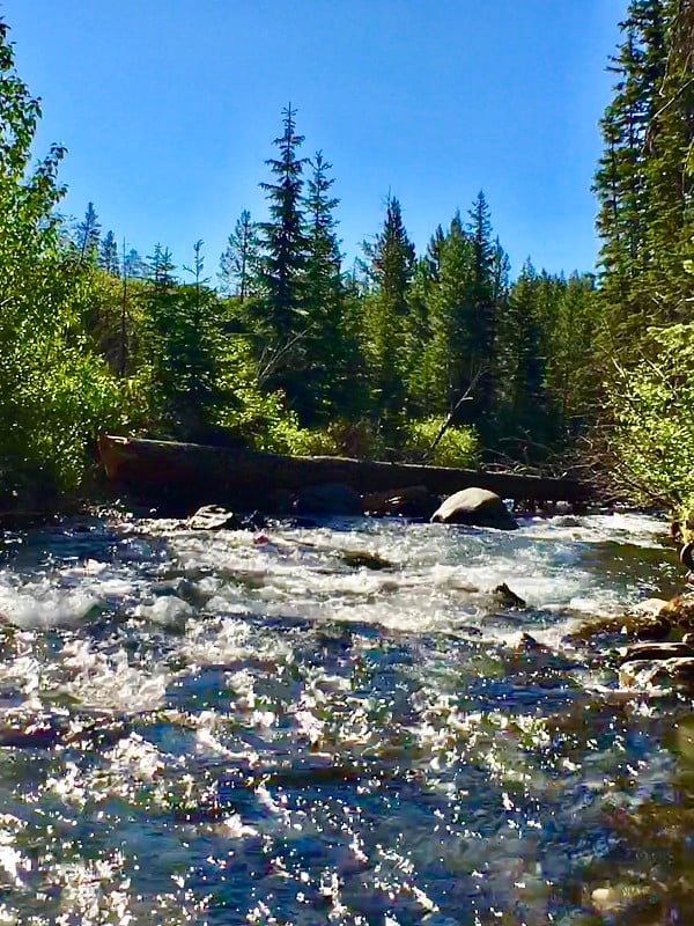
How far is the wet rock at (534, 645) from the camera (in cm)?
816.4
